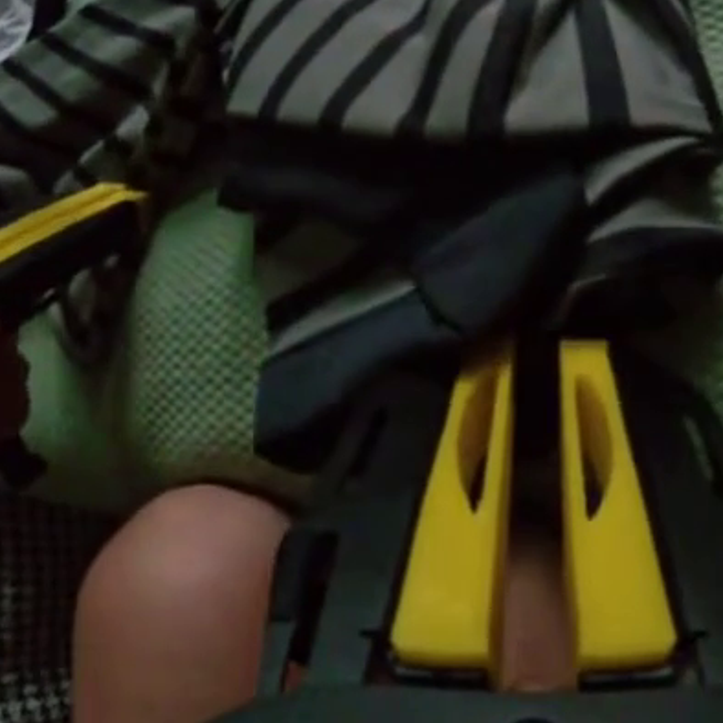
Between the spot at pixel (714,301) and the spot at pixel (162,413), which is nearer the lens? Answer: The spot at pixel (714,301) is in front.
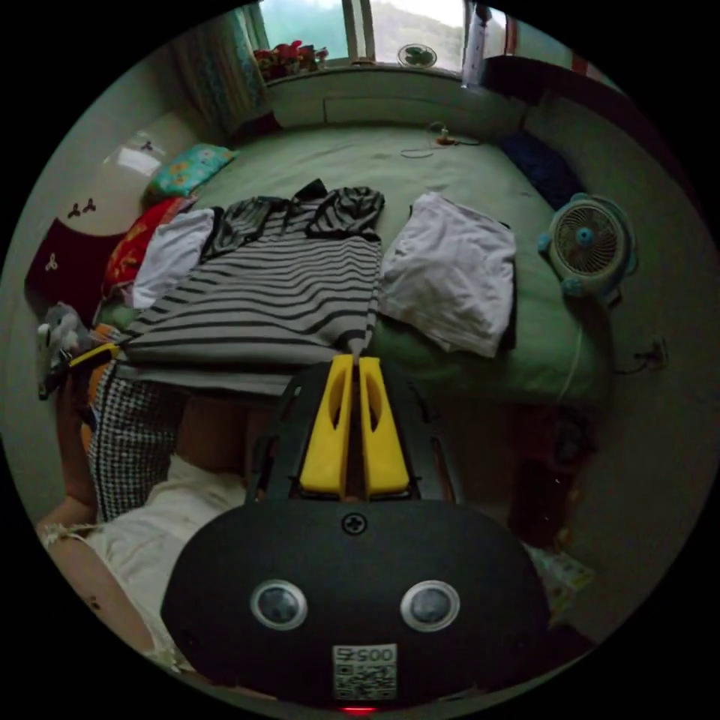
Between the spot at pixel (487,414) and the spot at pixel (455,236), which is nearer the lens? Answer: The spot at pixel (455,236) is in front.
